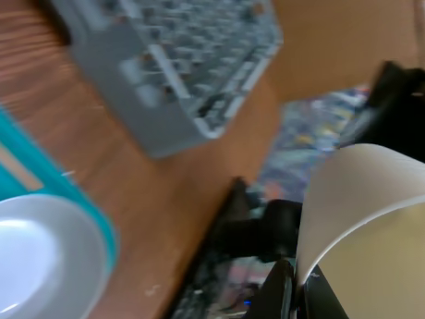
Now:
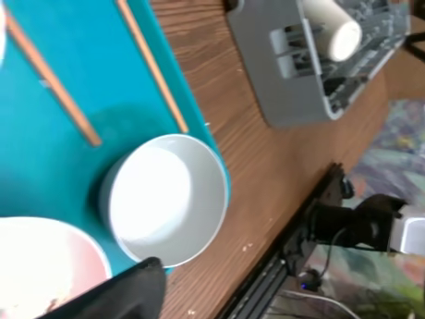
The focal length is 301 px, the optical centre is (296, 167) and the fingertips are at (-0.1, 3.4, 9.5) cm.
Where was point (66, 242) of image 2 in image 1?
out of view
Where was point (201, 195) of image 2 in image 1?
[73, 252]
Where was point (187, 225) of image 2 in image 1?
[62, 290]
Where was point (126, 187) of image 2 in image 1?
out of view
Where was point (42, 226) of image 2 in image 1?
out of view
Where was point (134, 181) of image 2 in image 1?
out of view
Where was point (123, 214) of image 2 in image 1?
out of view
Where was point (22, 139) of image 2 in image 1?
out of view
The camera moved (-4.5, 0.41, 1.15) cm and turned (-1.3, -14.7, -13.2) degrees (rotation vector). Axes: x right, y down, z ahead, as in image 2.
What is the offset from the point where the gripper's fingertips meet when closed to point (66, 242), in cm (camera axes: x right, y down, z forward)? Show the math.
Match in image 1: out of view, so can't triangulate
Depth ~ 21.3 cm
Right of the camera ~ -16.5 cm
Down from the camera ~ 5.4 cm
Offset = (right, down, depth) - fingertips = (-16.5, 5.4, 21.3) - (-0.1, 3.4, 9.5) = (-16.4, 2.0, 11.8) cm
Between the fingers? no
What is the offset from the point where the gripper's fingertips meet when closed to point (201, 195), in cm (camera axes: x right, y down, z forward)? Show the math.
Match in image 1: (73, 252)
Lens distortion: small
With the camera's turn undone = (73, 252) rotated by (1.3, 14.7, 13.2) degrees = (165, 196)
Shift in x = 165 - 201 = -36 px
Pixels from centre = 165 - 296 = -131 px
Depth = (focal length * move right - pixels from centre * move ahead) / shift = (301 * (-4.5) - (-131) * 1.15) / (-36) = (-1354.5 - (-150.65)) / (-36) = -1203.85 / (-36) = 33.4 cm
Right of the camera = (x - centre x) * depth / focal length = (201 - 296) * 33.4 / 301 = -10.5 cm
Down from the camera = (y - centre y) * depth / focal length = (195 - 167) * 33.4 / 301 = 3.1 cm
Offset = (right, down, depth) - fingertips = (-10.5, 3.1, 33.4) - (-0.1, 3.4, 9.5) = (-10.4, -0.3, 23.9) cm
Between the fingers? no
